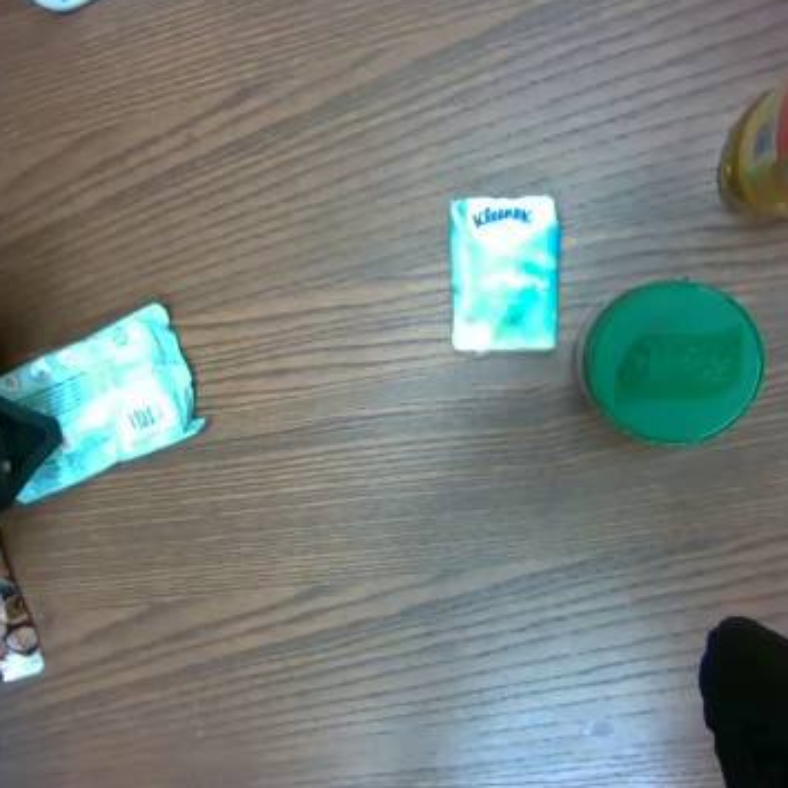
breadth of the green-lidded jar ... 6.5 cm
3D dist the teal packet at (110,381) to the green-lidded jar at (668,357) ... 29.4 cm
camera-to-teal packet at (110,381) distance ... 41.2 cm
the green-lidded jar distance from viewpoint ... 28.3 cm
